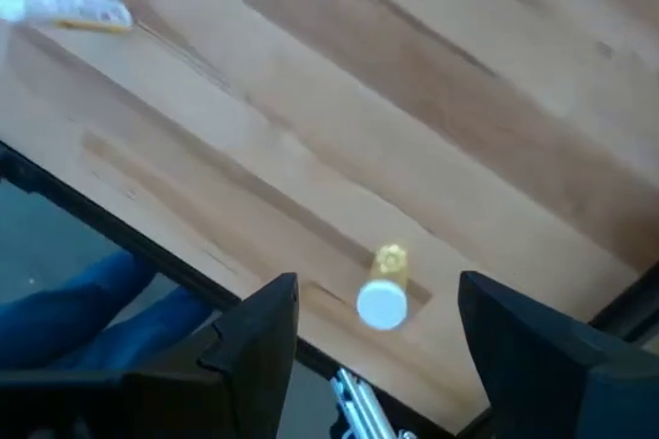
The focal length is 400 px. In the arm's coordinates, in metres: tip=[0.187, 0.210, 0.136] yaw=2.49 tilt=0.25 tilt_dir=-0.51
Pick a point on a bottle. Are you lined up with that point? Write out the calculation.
Bottle: pixel (382, 296)
Spot straight below the gripper: (425, 159)
Gap right in the image ≈ -0.013 m
Gap up in the image ≈ -0.062 m
Image right, in the arm's axes = (cos(yaw), sin(yaw)) = (cos(2.49), sin(2.49)) = (-0.795, 0.606)
Image up, in the arm's axes = (-sin(yaw), cos(yaw)) = (-0.606, -0.795)
Move = gap right * image right + gap up * image up = -0.013 * (-0.795, 0.606) + (-0.062) * (-0.606, -0.795) = (0.048, 0.041) m
Goal = tip + move = (0.187, 0.210) + (0.048, 0.041) = (0.235, 0.251) m
Length of the move = sqrt(0.048^2 + 0.041^2) = 0.063 m
Lined up (within 0.02 m)? 0.063 >= 0.02, so no
